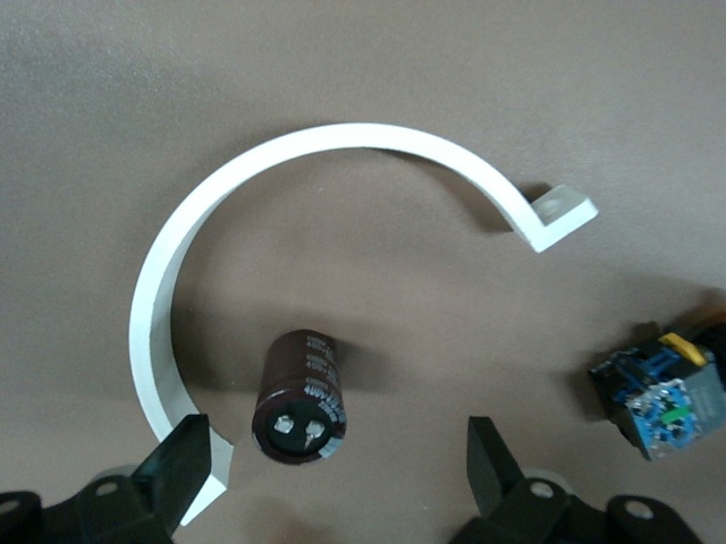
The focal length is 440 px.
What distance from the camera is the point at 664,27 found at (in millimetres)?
160

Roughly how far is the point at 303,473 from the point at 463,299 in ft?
0.348

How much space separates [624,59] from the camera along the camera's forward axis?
0.161 meters

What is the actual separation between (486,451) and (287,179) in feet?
0.367

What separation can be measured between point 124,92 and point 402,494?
202 millimetres

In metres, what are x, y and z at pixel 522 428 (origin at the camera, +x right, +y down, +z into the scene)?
(0.073, 0.071, 0.205)

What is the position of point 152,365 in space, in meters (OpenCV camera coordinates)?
(-0.073, 0.030, 0.150)

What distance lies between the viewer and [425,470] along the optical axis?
0.674 feet

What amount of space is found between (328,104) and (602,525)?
14.6 centimetres

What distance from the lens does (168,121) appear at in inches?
5.89

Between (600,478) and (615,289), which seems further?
(600,478)

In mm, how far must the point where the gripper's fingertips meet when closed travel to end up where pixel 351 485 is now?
52

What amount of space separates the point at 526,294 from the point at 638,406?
0.206 feet

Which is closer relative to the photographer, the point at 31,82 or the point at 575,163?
the point at 31,82

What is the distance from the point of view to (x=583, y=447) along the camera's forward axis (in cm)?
21.3

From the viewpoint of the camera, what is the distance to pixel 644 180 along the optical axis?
0.176m

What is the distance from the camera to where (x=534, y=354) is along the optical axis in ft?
0.635

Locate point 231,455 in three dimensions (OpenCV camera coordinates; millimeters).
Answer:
(-58, 77, 190)

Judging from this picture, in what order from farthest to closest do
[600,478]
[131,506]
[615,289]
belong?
[600,478] > [615,289] > [131,506]

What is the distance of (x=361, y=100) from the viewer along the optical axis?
0.507 ft

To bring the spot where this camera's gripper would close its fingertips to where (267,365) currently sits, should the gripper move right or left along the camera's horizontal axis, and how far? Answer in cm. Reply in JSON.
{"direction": "left", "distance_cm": 2.6}

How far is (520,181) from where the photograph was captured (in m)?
0.170

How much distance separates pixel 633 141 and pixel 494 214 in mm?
62

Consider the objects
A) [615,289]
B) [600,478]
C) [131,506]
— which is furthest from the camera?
[600,478]

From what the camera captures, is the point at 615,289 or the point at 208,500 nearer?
the point at 208,500

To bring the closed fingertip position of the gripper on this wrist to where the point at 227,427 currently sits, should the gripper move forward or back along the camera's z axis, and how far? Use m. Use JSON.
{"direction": "forward", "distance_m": 0.022}

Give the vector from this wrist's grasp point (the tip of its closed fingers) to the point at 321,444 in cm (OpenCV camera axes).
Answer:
(-0.4, -0.8, -2.3)
